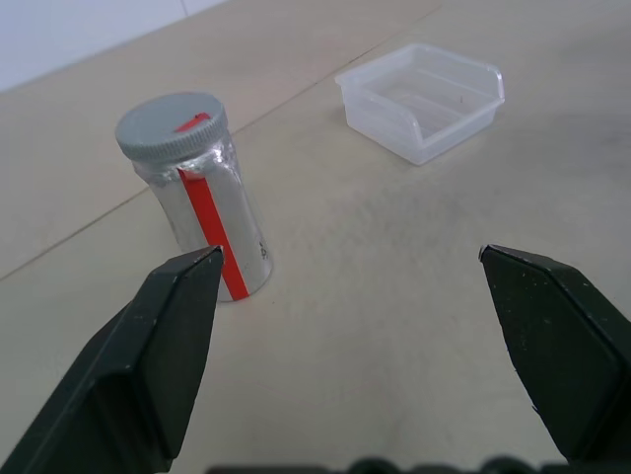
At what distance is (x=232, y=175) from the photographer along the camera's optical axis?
216 mm

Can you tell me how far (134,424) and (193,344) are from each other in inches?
0.72

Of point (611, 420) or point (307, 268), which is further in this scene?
point (307, 268)

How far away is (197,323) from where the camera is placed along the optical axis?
8.0 cm

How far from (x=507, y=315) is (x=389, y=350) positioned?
139mm

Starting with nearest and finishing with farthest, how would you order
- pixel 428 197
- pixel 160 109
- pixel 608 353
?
pixel 608 353 → pixel 160 109 → pixel 428 197

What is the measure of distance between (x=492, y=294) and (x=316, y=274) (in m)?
0.179

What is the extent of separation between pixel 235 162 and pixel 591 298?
0.186 m

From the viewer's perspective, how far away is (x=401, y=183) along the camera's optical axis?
32.7cm

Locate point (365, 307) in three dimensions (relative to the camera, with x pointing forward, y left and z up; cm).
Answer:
(24.7, -2.8, -4.5)

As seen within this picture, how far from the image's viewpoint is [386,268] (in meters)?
0.267

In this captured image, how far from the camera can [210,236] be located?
225 millimetres

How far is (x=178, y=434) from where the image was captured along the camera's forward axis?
71 millimetres

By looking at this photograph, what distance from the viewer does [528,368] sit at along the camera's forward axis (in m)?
0.082

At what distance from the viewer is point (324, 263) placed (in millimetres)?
276

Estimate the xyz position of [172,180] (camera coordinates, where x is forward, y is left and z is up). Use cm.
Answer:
(20.2, 7.9, 3.0)

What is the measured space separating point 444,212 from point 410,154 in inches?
2.70

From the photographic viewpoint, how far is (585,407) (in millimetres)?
64

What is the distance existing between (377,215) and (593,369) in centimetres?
24.3

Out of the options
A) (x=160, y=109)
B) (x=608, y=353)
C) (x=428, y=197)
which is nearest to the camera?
(x=608, y=353)

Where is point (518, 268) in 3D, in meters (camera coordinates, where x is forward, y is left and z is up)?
(0.086, -0.044, -0.007)

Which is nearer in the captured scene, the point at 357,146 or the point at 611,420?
the point at 611,420
